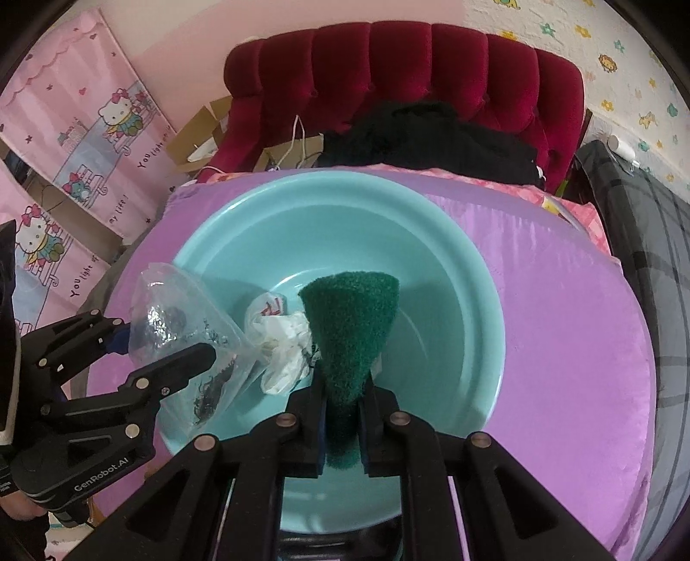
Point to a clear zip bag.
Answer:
(181, 327)

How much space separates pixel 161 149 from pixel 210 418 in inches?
55.45

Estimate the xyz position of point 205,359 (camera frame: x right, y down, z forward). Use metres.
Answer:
(-0.074, 0.033, 0.130)

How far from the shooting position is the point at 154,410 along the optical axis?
0.094 meters

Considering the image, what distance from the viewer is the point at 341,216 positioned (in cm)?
22.7

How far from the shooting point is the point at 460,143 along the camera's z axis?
54.1cm

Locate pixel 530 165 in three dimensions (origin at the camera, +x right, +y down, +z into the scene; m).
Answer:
(0.504, -0.353, 0.503)

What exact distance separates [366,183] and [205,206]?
0.904 ft

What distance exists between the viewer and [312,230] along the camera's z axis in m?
0.243

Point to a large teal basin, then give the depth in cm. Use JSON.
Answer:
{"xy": [448, 302], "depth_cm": 18.5}

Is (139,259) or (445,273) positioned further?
(139,259)

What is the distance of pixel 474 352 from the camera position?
15.2 centimetres

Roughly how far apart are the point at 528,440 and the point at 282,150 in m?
0.945

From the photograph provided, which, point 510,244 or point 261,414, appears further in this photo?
point 510,244

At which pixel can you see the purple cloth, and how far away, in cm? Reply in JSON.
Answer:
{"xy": [560, 327], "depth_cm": 20.5}

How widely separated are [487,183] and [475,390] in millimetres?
307

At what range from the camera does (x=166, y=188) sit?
107.4 centimetres

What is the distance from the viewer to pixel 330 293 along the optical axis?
97 millimetres

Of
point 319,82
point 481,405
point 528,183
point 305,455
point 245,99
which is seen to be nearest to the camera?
point 305,455

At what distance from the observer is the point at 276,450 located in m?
0.065
